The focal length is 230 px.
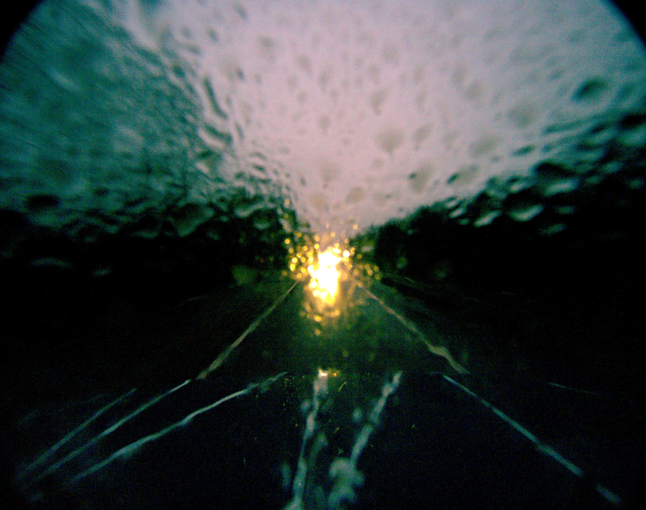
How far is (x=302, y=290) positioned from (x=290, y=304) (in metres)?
3.00

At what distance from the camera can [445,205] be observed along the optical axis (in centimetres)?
3419

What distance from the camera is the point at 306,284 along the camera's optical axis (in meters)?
13.2

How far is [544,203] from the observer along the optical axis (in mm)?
16717

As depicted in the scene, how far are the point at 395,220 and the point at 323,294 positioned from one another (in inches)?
1479

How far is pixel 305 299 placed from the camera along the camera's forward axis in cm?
890

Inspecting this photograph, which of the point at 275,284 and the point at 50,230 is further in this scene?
the point at 275,284

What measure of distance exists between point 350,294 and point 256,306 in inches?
150

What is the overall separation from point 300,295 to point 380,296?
3260 millimetres

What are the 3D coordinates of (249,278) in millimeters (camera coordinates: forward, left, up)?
(19275, 6344, -1785)

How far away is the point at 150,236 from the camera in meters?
13.9

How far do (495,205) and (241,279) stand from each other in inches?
1094

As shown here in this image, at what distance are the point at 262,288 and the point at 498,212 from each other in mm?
22885

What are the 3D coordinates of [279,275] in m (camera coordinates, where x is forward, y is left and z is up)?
(21.26, 4.25, -1.66)

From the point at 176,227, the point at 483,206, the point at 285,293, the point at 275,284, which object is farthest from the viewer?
the point at 483,206

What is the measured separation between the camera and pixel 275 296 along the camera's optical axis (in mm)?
9732

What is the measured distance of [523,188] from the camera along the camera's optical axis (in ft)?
72.8

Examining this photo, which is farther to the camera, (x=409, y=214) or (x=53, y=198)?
(x=409, y=214)

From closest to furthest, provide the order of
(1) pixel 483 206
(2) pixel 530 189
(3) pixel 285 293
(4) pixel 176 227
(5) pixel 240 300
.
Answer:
1. (5) pixel 240 300
2. (3) pixel 285 293
3. (4) pixel 176 227
4. (2) pixel 530 189
5. (1) pixel 483 206

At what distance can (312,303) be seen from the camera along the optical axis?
305 inches

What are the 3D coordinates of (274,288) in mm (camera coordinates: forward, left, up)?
(12688, 2798, -1749)

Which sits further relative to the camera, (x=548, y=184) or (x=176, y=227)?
(x=548, y=184)

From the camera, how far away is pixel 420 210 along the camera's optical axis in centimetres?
3646
